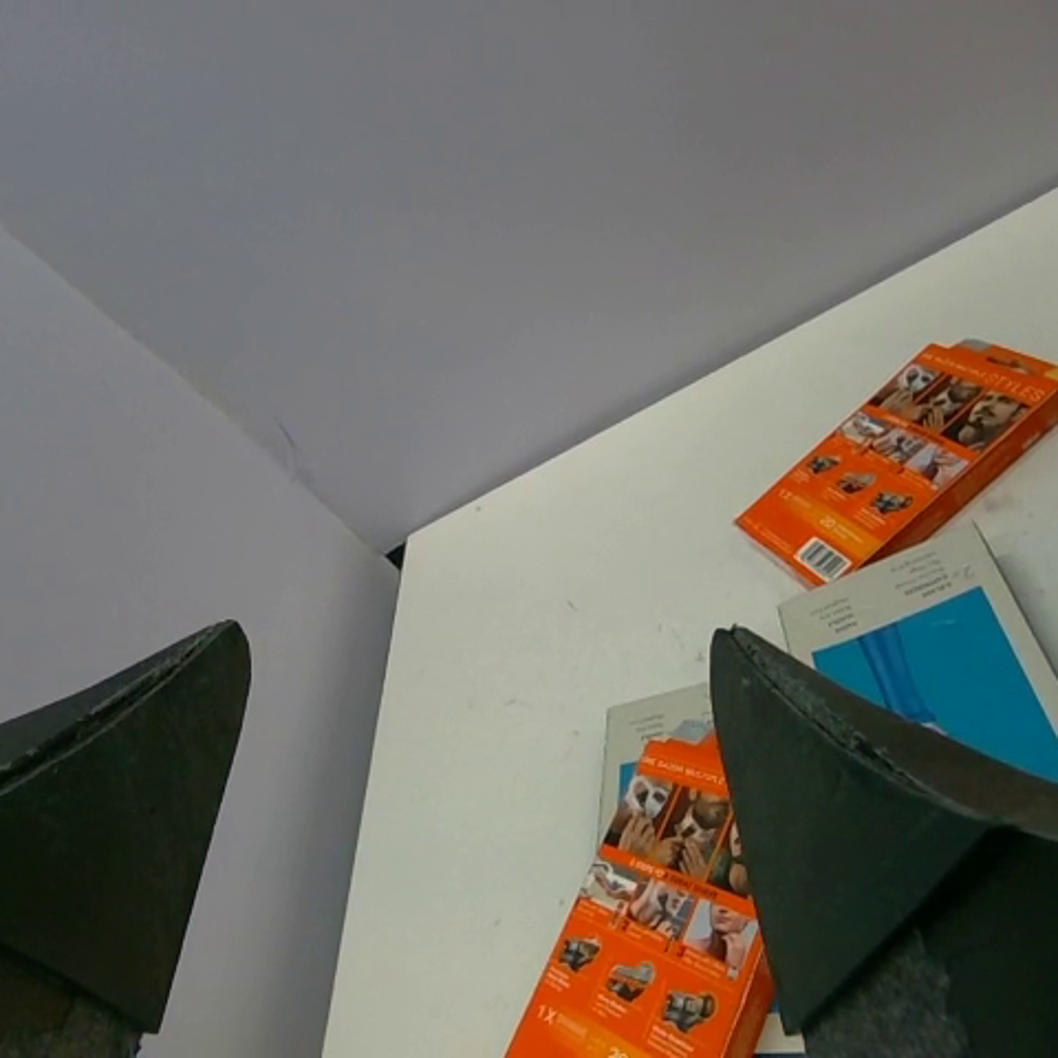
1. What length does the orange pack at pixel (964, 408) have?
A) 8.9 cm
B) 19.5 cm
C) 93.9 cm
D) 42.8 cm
B)
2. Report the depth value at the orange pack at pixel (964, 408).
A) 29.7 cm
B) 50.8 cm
B)
